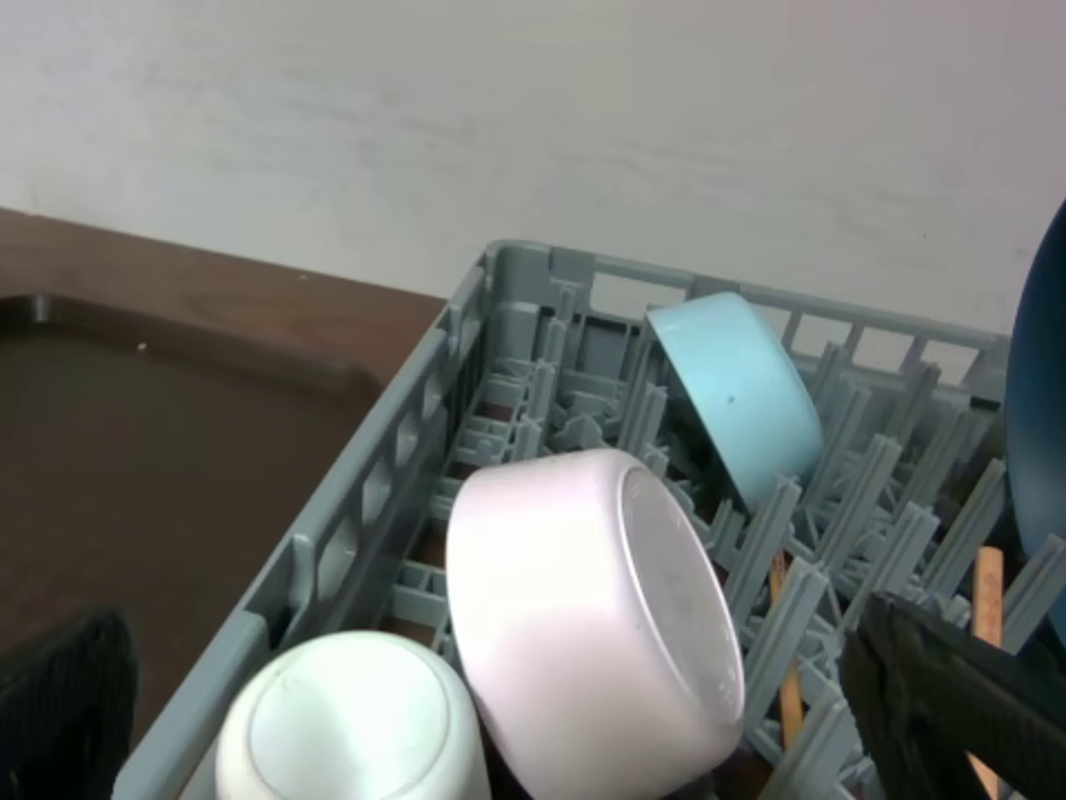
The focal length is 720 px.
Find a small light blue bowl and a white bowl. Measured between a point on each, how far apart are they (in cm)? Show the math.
Small light blue bowl: pixel (731, 363), depth ≈ 33.3 cm
White bowl: pixel (598, 645), depth ≈ 18.9 cm
Offset in the image plane ≈ 11.8 cm
Depth offset = 33.3 - 18.9 = 14.4 cm
Distance = √(offset in the image plane² + depth offset²) = √(11.8² + 14.4²) = 18.6 cm
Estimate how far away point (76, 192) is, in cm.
65.5
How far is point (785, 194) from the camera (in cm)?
53.7
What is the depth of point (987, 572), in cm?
23.4
